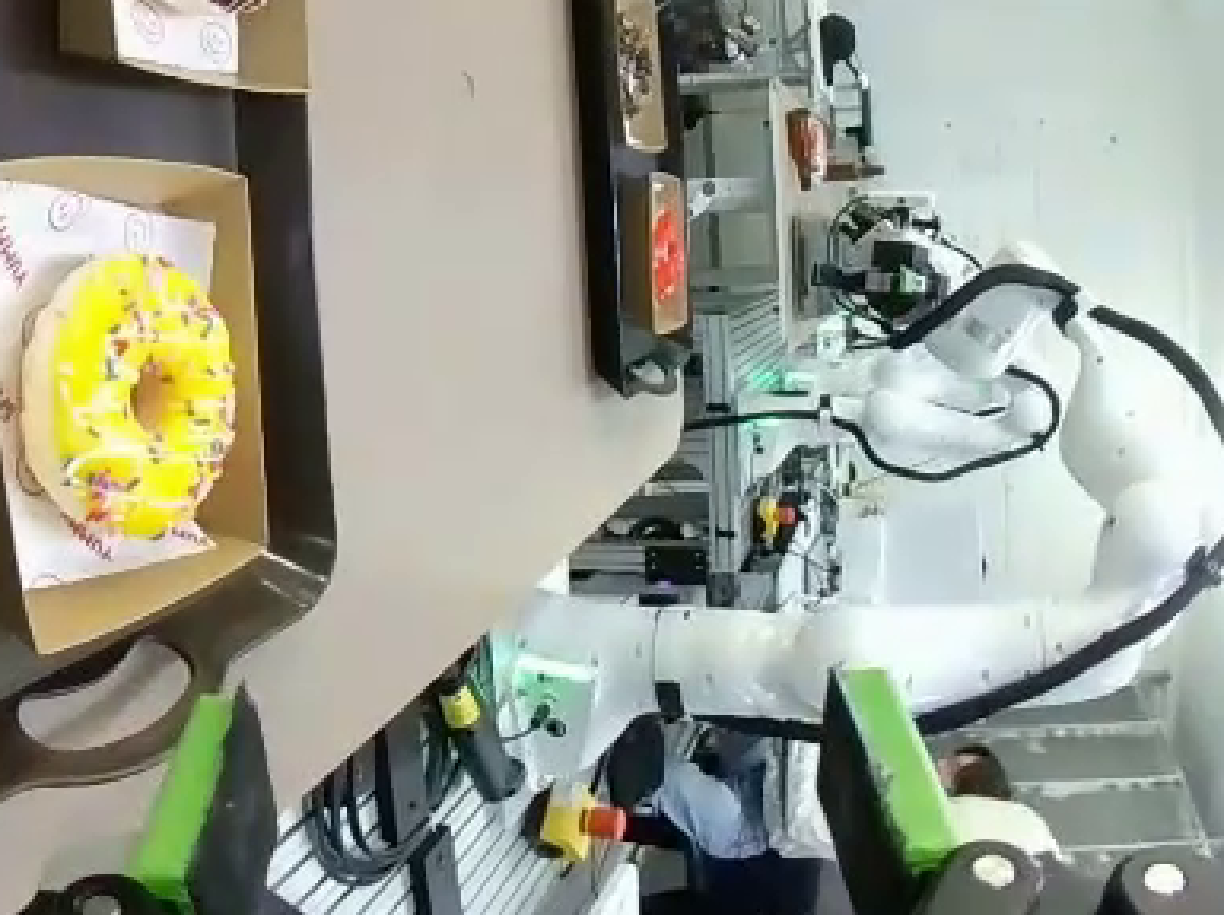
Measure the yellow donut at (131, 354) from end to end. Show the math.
True size ≈ 9.0 cm
Opposite edges: (128, 255), (128, 535)
Size in pixels = 535 − 255 = 280 px
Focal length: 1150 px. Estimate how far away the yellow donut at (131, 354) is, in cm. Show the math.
Distance = focal length × true size ÷ size in pixels = 1150 × 9.0 ÷ 280 = 37.0 cm
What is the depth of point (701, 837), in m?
2.633
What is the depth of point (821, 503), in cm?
292.1
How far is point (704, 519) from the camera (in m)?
2.643
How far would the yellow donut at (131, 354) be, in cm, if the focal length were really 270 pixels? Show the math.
Distance = focal length × true size ÷ size in pixels = 270 × 9.0 ÷ 280 = 8.7 cm
